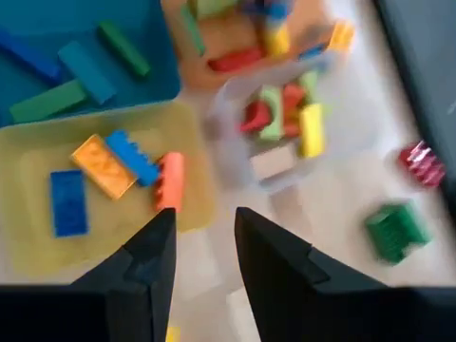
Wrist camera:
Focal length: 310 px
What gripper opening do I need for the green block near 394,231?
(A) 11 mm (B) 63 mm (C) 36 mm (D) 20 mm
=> B
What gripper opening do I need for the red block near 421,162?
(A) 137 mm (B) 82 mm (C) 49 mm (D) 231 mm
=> C
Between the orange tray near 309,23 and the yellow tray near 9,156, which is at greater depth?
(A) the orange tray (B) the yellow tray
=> A
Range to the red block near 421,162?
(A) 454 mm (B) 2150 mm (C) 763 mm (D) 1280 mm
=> A
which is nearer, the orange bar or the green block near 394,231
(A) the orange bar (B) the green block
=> A
